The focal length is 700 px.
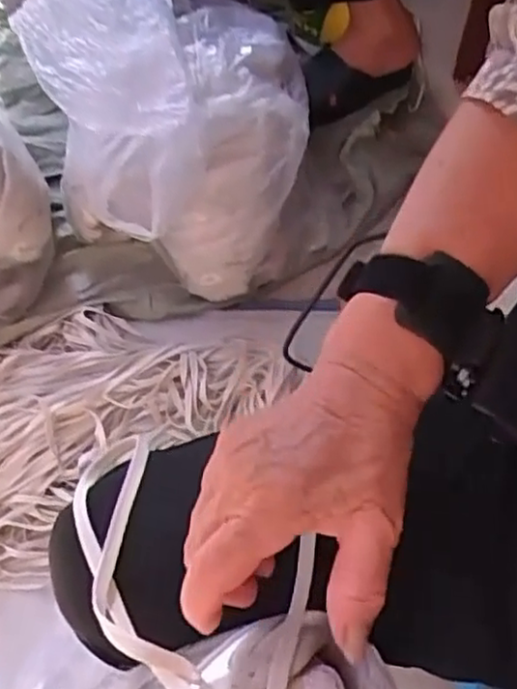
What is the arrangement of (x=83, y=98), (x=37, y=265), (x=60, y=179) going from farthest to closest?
1. (x=60, y=179)
2. (x=37, y=265)
3. (x=83, y=98)

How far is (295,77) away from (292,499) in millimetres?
746

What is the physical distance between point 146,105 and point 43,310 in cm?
32.6

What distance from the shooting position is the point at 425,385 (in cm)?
29.8

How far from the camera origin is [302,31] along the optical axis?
1180 millimetres

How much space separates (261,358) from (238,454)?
534 millimetres

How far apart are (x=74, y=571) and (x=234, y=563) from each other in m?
0.160

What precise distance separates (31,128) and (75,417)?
22.99 inches

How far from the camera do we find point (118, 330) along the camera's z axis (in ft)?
2.975

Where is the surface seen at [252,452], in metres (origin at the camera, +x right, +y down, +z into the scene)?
(-0.002, 0.045, 0.292)

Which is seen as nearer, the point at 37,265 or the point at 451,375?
the point at 451,375

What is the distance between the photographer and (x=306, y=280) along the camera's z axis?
3.074 feet

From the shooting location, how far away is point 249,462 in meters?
0.286

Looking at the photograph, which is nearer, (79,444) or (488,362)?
(488,362)

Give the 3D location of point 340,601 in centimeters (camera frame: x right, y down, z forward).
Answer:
(3.3, 10.3, 27.8)

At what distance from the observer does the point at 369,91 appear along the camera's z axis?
1131 millimetres

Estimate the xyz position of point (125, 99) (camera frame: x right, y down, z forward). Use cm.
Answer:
(-14.7, -27.0, 76.9)

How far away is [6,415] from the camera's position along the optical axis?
815 millimetres

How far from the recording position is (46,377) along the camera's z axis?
0.842m

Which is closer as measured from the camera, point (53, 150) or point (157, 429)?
point (157, 429)

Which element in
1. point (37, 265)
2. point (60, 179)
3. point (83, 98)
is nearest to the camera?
point (83, 98)

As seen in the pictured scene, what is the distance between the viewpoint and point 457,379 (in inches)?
12.34

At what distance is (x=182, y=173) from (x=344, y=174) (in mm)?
330
